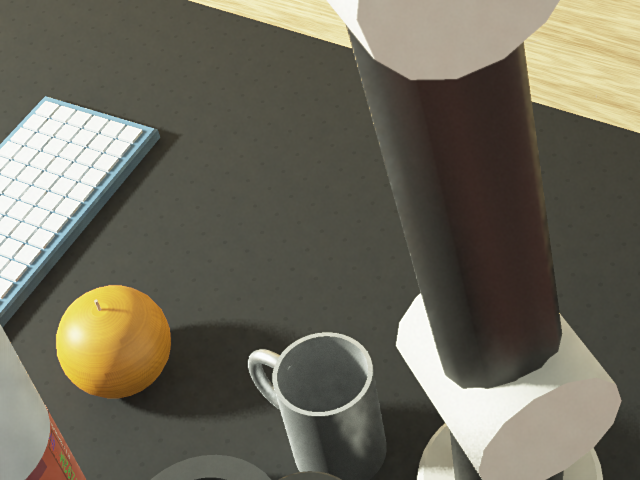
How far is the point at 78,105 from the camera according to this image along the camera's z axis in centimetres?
113.8

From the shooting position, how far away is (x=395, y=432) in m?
0.85

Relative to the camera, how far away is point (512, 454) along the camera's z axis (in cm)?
65.8

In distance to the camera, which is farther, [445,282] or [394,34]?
[445,282]

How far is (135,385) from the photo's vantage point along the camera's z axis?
0.87m

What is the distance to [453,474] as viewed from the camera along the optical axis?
786 mm

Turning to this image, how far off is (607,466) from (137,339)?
1.108ft

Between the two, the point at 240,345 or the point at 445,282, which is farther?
the point at 240,345

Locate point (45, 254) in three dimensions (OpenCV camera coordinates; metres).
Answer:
(-0.227, 0.012, 0.996)

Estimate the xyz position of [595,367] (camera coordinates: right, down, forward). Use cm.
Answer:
(15.0, 6.9, 65.4)

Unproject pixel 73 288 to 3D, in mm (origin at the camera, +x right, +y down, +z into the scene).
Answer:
(-202, 40, 986)

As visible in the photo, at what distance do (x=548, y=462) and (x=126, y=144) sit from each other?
0.53 m

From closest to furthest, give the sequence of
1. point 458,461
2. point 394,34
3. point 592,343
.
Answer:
point 394,34
point 458,461
point 592,343

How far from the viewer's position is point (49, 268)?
1.00m

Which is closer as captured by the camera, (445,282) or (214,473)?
(445,282)

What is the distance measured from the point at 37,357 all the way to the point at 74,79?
33.2 centimetres

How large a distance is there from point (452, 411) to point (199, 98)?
54.1 centimetres

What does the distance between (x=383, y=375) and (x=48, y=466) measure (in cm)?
27.8

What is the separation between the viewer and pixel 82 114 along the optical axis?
1103mm

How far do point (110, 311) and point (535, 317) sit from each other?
365mm

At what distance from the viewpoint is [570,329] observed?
68.0 cm

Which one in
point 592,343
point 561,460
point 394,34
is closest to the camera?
point 394,34

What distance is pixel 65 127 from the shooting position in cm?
109.4
